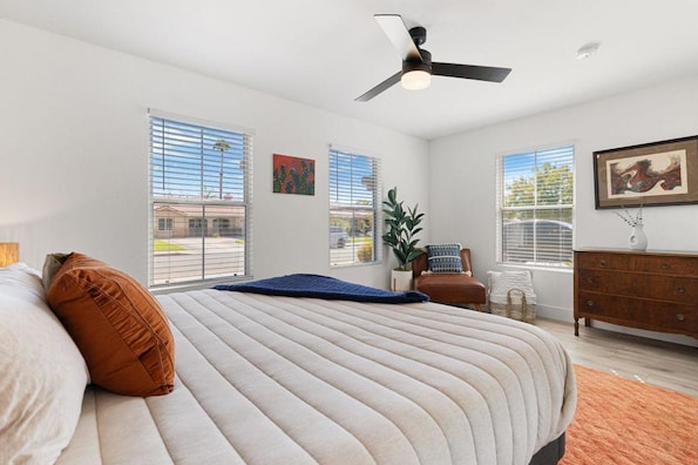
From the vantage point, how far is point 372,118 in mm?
4416

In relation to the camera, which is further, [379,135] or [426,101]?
[379,135]

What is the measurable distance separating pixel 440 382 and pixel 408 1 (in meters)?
2.25

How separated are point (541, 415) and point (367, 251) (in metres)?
3.64

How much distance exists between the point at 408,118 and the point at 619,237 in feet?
9.12

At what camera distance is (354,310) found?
1.76 m

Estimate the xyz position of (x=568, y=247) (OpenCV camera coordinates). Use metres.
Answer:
(2.68, 0.18, 4.11)

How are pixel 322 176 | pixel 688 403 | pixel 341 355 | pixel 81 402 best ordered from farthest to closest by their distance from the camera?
pixel 322 176 > pixel 688 403 > pixel 341 355 > pixel 81 402

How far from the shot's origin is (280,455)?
0.65m

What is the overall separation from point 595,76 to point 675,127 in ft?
3.24

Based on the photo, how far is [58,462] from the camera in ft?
1.98

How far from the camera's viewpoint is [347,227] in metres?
4.49

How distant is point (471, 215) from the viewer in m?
4.98

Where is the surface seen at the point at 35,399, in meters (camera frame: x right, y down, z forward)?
(-0.56, 0.30, 0.59)

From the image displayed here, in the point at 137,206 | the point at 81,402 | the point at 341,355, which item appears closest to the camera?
the point at 81,402

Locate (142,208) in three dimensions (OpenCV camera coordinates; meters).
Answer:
(-1.79, -0.21, 2.90)

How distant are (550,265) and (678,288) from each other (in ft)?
4.53

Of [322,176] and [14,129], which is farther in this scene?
[322,176]

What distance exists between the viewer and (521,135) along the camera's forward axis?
444 cm

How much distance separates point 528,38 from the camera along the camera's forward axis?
257 centimetres

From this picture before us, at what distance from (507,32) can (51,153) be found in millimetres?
3512

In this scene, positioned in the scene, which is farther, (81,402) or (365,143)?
(365,143)

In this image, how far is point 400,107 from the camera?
13.2 ft
